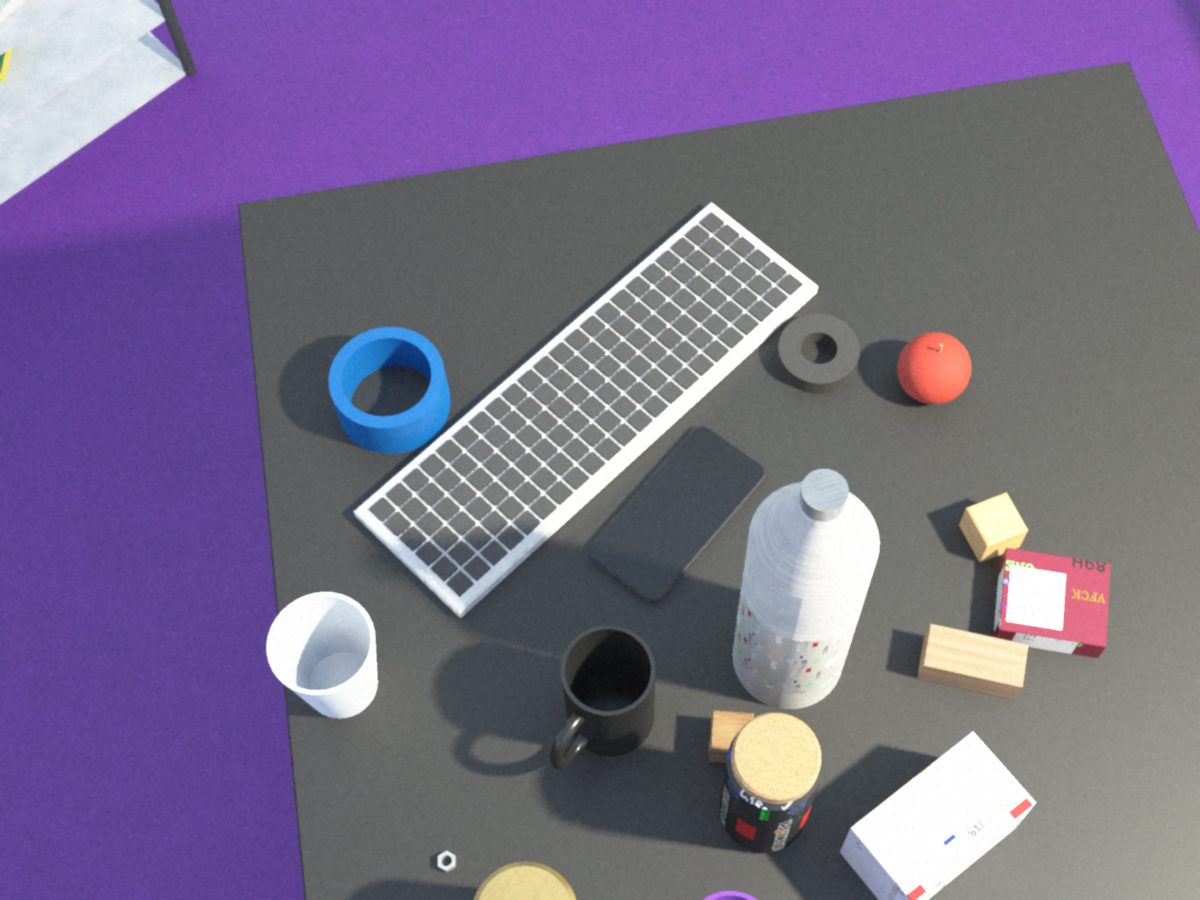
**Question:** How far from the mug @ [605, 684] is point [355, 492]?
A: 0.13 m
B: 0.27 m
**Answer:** B

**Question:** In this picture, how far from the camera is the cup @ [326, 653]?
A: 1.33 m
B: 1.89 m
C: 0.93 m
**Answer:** A

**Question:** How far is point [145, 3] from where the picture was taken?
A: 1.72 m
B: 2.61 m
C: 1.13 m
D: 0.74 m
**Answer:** B

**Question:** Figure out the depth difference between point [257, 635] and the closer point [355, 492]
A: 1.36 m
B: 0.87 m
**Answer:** B

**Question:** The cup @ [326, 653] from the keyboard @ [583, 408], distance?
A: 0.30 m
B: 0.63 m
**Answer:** A

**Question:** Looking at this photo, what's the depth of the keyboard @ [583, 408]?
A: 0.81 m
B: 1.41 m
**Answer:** B

